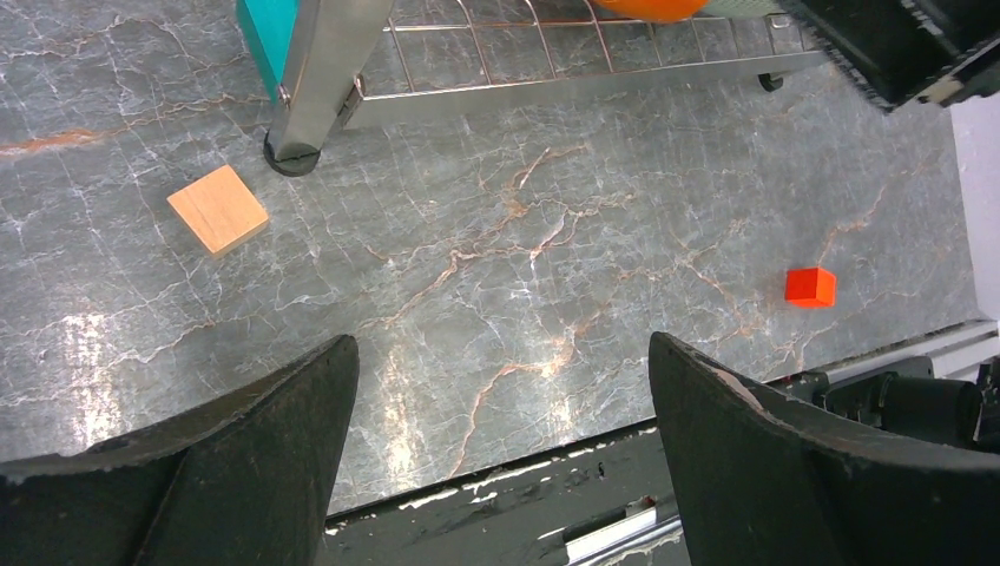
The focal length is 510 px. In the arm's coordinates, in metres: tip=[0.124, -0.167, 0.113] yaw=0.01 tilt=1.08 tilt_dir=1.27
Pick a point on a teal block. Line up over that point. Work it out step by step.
Teal block: at (272, 24)
Where the gripper would land: (389, 347)
Error right in the image ~ -0.060 m
Error up in the image ~ 0.130 m
Image right, in the arm's axes = (cos(yaw), sin(yaw)) = (cos(0.01), sin(0.01)) = (1.000, 0.010)
Image up, in the arm's axes = (-sin(yaw), cos(yaw)) = (-0.010, 1.000)
Move = error right * image right + error up * image up = -0.060 * (1.000, 0.010) + 0.130 * (-0.010, 1.000) = (-0.061, 0.129) m
New position = tip + move = (0.124, -0.167) + (-0.061, 0.129) = (0.063, -0.038) m
Distance to move = sqrt((-0.061)**2 + 0.129**2) = 0.143 m
Already lined up (within 0.02 m)? 0.143 >= 0.02, so no
